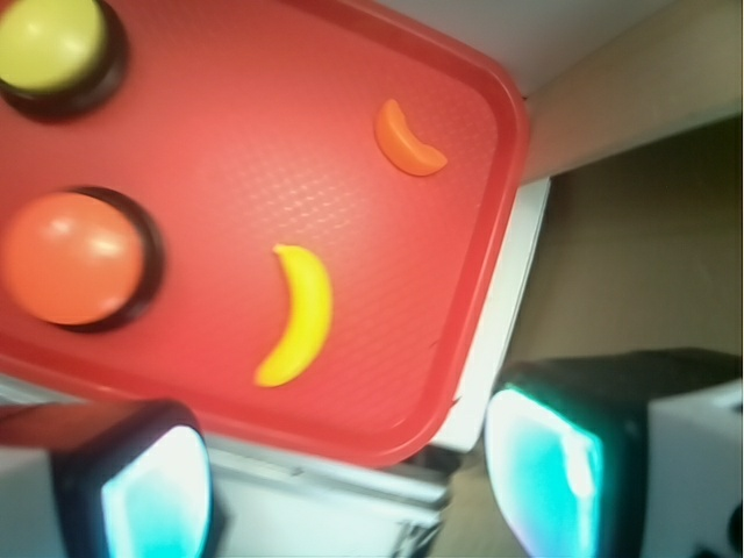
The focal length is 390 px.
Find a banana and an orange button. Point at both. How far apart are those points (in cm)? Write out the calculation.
Banana: at (298, 315), depth ≈ 24.5 cm
Orange button: at (70, 258), depth ≈ 20.1 cm
Offset across the image ≈ 12.4 cm
Depth offset = 24.5 − 20.1 = 4.4 cm
Distance = √(offset across the image² + depth offset²) = √(12.4² + 4.4²) = 13.2 cm
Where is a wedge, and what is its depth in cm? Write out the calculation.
Pixel: (407, 141)
Edge pixels: (377, 113), (431, 173)
Apparent size = √((431 − 377)² + (173 − 113)²) = 81 px
True size ≈ 5.7 cm
Depth = focal length × true size ÷ apparent size = 390 × 5.7 ÷ 81 = 27.4 cm
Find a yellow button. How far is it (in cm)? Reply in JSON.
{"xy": [49, 41], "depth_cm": 19.4}
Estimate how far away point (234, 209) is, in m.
0.251
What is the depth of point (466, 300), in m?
0.282
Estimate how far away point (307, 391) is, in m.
0.266
